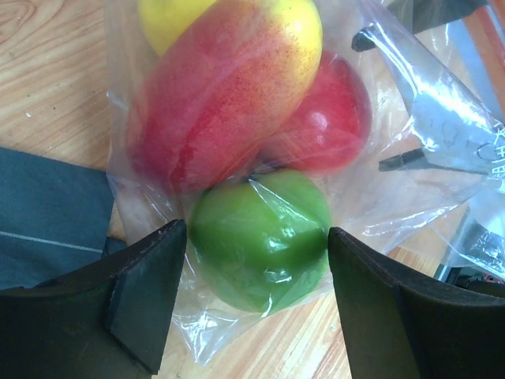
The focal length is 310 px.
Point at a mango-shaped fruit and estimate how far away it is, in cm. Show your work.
Location: (222, 95)
Edges: (175, 41), (274, 131)
Apparent size = √((274 - 175)² + (131 - 41)²) = 134 px
Physical size ≈ 5.5 cm
Depth = focal length × physical size / apparent size = 310 × 5.5 / 134 = 12.7 cm
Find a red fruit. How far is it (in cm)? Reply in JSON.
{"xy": [327, 118], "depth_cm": 13.8}
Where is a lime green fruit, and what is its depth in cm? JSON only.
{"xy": [260, 238], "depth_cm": 13.1}
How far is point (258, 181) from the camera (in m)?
0.141
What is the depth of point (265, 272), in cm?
13.5
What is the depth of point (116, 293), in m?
0.078
